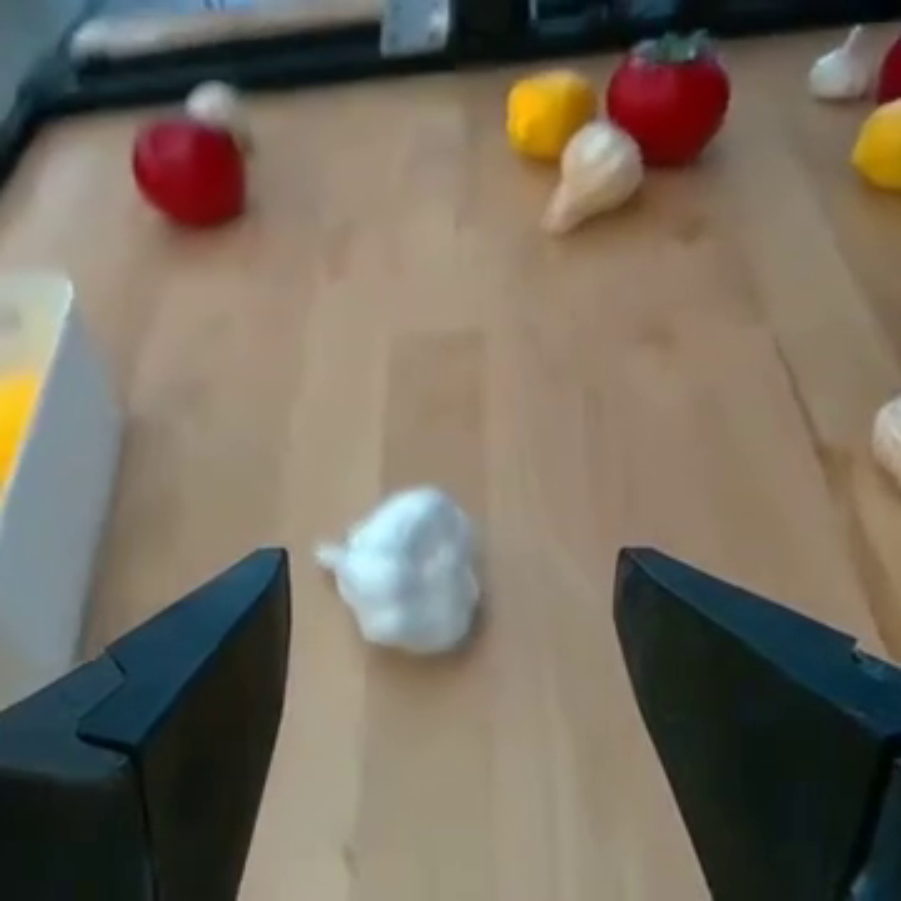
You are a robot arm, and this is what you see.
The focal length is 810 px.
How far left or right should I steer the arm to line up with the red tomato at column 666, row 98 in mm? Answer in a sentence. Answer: Compared with the fingertips, the red tomato at column 666, row 98 sits off to the side by 148mm right.
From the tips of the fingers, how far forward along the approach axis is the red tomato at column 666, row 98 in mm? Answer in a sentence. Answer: Looking down the gripper's axis, the fingertips are behind the red tomato at column 666, row 98 by 399mm.
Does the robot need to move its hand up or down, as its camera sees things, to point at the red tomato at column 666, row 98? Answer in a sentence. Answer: In image space, the end effector points at the red tomato at column 666, row 98 after moving up.
